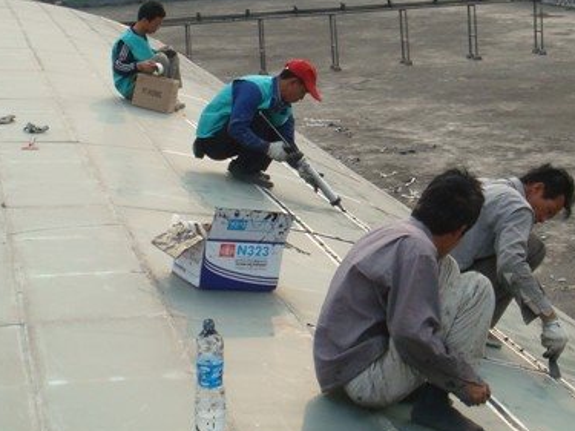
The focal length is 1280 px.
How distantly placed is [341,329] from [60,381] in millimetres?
1241

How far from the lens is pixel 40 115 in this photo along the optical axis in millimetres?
11268

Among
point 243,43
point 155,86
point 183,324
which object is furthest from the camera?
point 243,43

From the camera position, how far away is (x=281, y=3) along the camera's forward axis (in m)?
37.8

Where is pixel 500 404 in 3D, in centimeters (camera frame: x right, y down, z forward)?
(105, 93, 628)

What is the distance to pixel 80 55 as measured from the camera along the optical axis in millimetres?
15577

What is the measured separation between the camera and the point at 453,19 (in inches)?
1321

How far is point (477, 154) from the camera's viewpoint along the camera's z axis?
1803 centimetres

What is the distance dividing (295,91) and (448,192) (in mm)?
3800

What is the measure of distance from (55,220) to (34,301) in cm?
161

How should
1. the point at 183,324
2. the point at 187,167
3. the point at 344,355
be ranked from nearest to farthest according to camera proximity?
the point at 344,355
the point at 183,324
the point at 187,167

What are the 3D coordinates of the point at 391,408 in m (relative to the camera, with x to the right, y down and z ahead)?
(0.46, 0.85, 5.65)

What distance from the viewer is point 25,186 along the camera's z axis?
28.9 ft

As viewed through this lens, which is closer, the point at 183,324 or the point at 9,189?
the point at 183,324

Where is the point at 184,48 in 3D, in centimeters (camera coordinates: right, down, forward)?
(-246, -401, 3085)

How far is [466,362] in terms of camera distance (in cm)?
534

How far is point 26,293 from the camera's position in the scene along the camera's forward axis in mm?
6622

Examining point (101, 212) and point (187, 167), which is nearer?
point (101, 212)

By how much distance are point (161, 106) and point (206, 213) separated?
359cm

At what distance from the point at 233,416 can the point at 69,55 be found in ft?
34.9

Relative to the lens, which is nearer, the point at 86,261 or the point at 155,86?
the point at 86,261

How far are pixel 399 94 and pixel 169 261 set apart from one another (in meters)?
16.4

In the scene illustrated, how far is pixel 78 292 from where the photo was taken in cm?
673
